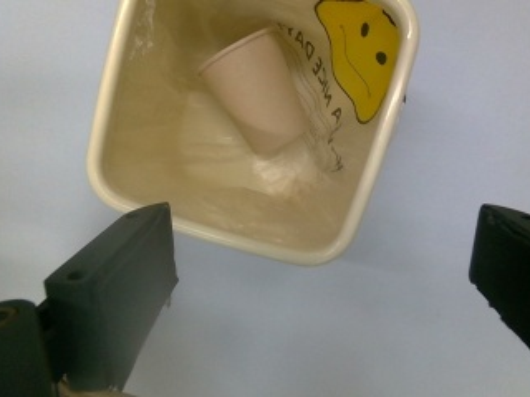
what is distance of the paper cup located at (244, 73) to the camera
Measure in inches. Estimated at 10.4 inches.
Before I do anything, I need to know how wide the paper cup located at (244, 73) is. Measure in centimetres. Just about 5.4 centimetres.
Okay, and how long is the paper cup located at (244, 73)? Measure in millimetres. Around 81 millimetres, longest side.
